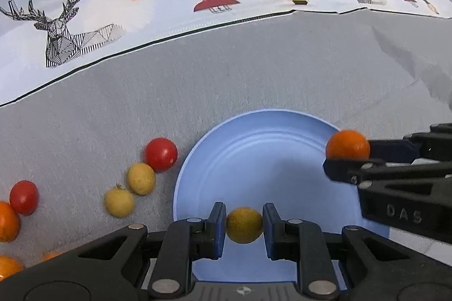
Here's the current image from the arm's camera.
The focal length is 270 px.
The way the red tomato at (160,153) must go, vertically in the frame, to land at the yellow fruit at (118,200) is down.
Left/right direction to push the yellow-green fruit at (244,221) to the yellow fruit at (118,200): left.
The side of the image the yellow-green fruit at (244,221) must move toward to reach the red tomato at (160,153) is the left.
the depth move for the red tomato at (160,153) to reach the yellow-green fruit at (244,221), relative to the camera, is closer
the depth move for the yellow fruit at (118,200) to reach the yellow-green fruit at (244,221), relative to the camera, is closer
